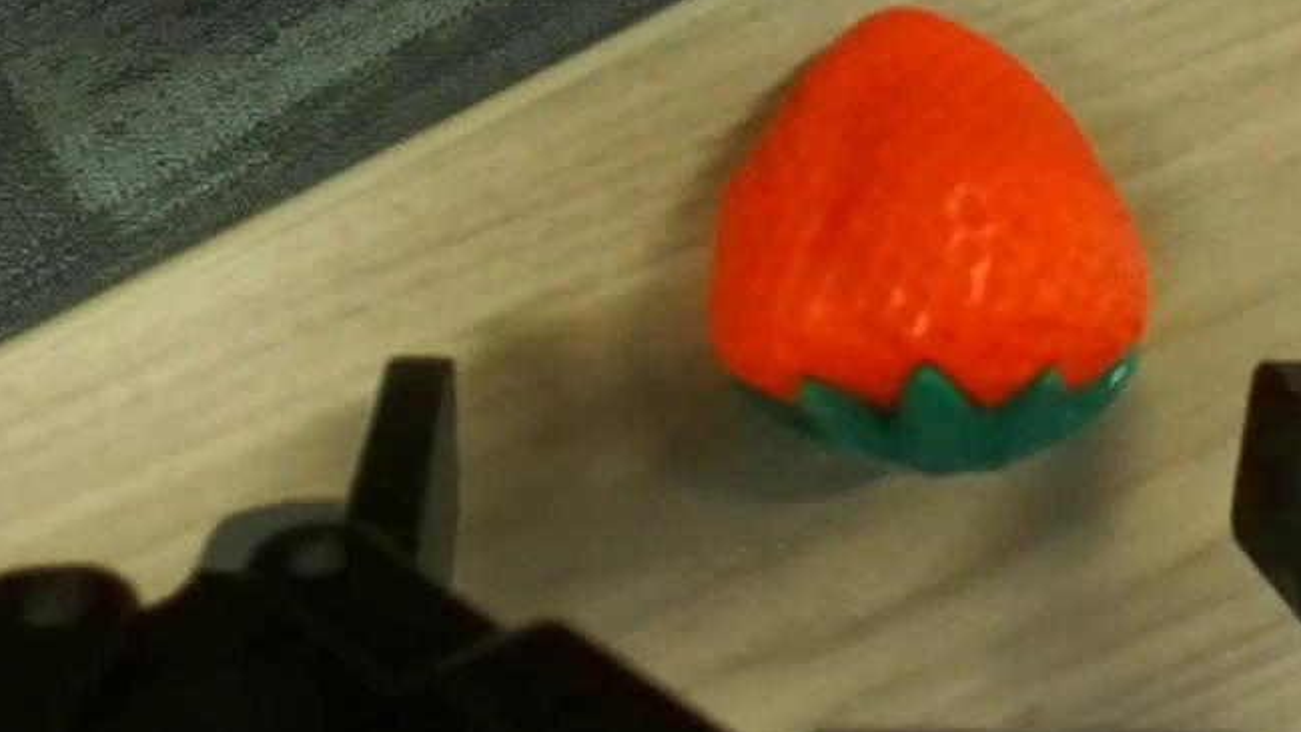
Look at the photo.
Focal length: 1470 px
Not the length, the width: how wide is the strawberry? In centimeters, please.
4.7
